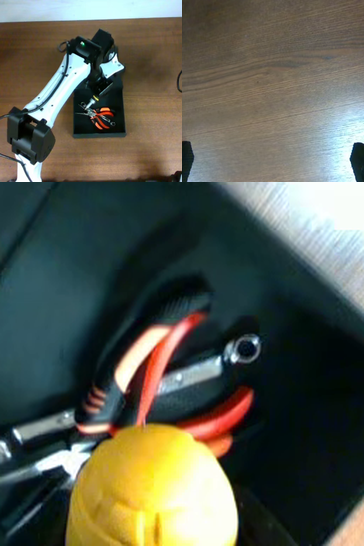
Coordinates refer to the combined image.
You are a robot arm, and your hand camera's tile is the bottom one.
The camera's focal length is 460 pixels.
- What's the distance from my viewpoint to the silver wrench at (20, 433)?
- Roughly 229 mm.
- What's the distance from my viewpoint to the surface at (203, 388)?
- Roughly 255 mm.
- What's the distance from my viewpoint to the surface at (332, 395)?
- Roughly 252 mm.
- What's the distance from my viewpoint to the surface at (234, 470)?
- Roughly 276 mm.
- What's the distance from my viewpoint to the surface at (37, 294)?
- Roughly 216 mm.
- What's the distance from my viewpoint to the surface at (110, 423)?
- Roughly 223 mm.
